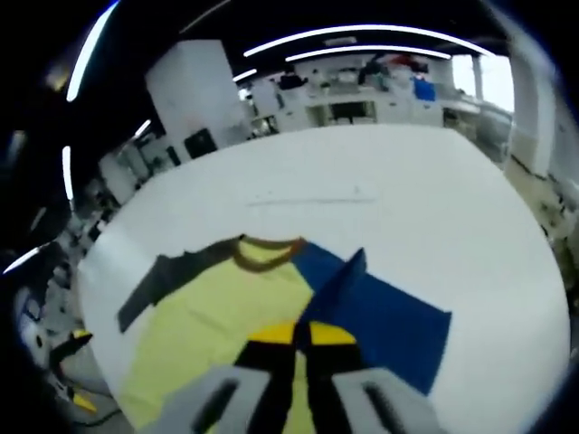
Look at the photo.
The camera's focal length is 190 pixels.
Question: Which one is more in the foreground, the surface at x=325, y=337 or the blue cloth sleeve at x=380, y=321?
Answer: The surface at x=325, y=337

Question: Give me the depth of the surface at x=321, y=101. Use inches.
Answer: 72.3 in

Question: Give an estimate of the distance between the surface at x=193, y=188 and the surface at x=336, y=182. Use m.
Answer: 0.571 m

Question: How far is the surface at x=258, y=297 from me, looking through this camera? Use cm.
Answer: 24.7 cm

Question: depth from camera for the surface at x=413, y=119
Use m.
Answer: 1.485 m

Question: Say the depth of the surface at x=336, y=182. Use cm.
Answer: 41.7 cm

